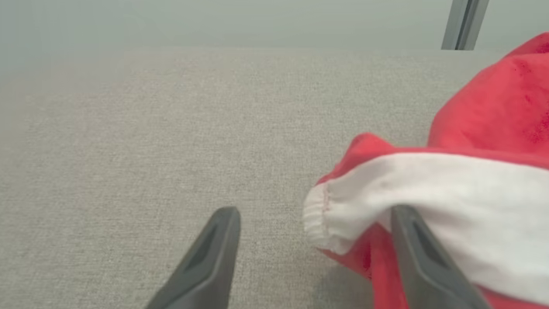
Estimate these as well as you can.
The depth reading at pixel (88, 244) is 20.0 centimetres.
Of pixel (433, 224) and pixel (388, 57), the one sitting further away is pixel (388, 57).
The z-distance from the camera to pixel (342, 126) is 27.1 centimetres.
